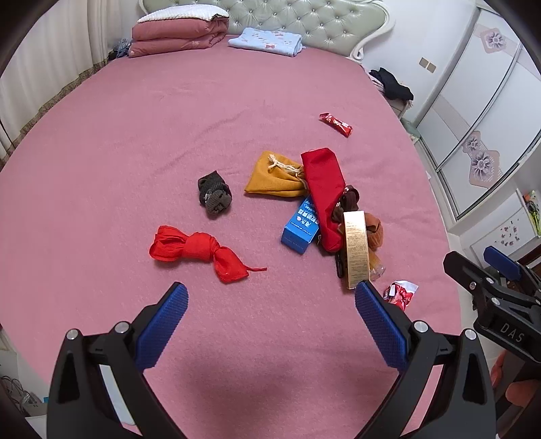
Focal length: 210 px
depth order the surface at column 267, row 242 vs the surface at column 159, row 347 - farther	The surface at column 267, row 242.
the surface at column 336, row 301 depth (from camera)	32.4 centimeters.
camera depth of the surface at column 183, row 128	46.3 centimeters.
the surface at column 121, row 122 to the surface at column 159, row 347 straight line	66.9 centimeters.
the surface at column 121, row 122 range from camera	45.3 centimeters.
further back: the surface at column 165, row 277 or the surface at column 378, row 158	The surface at column 378, row 158.
